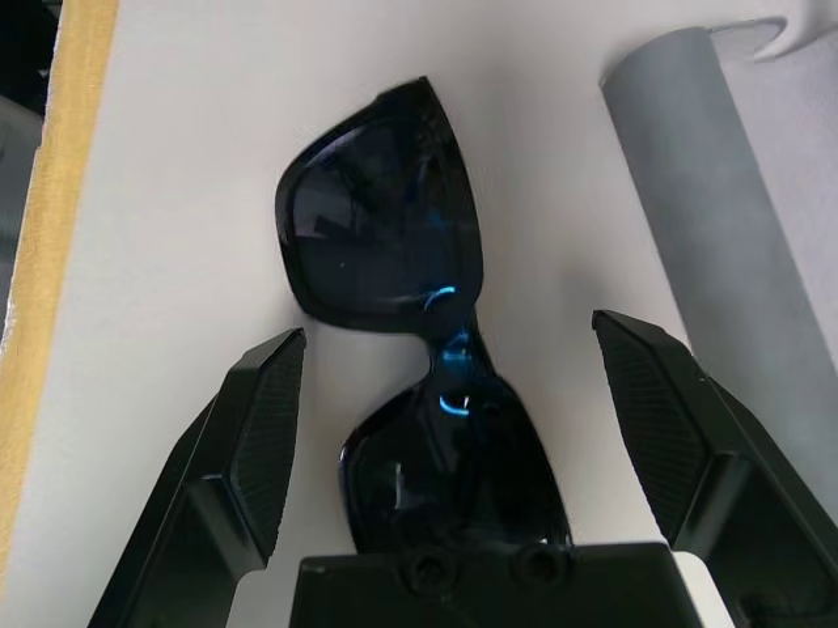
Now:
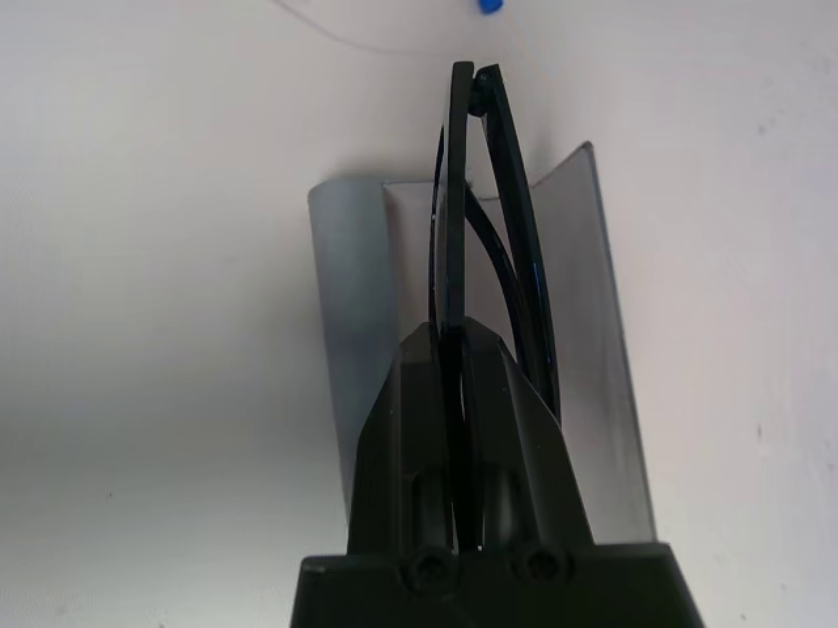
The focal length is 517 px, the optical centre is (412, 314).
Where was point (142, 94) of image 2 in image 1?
[433, 19]
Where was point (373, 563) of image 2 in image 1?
on the gripper
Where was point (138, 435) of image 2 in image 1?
[513, 358]
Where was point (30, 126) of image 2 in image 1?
[345, 65]
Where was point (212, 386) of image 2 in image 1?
[570, 301]
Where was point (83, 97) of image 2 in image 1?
[382, 30]
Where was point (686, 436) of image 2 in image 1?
out of view
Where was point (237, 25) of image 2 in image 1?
out of view
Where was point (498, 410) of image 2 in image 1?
on the gripper
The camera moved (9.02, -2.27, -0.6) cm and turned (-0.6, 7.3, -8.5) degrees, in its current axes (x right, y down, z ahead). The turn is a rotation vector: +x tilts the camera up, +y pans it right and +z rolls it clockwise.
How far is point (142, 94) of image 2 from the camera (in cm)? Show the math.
In image 1: (433, 19)
Lens distortion: small
Corrected for the turn = (433, 19) rotated by (0.6, -7.3, 8.5) degrees = (411, 14)
Parallax in x = 411 − 142 = 269 px
Pixels from centre = 411 − 412 = -1 px
Depth = (focal length × move right − pixels from centre × move ahead) ÷ parallax = (517 × 9.02 − (-1) × (-0.6)) ÷ 269 = (4663.34 − 0.6) ÷ 269 = 4662.74 ÷ 269 = 17.3 cm
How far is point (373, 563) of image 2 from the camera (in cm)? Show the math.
In image 1: it moves with the camera, so can't triangulate
Depth by eye ≈ 6.2 cm
